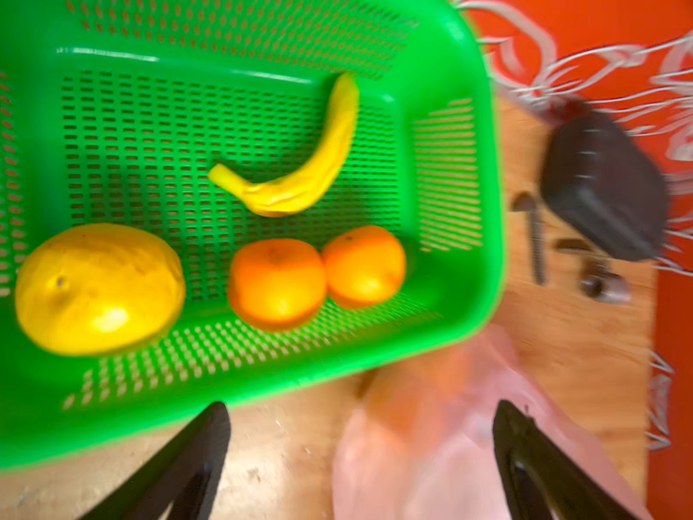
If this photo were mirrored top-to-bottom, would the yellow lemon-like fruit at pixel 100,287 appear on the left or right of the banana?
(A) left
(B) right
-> (A) left
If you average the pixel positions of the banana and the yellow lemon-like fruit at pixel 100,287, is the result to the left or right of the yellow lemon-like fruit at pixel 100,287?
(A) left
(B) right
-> (B) right
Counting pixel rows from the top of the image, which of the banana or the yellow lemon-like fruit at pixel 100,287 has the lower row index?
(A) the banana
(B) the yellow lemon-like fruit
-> (A) the banana
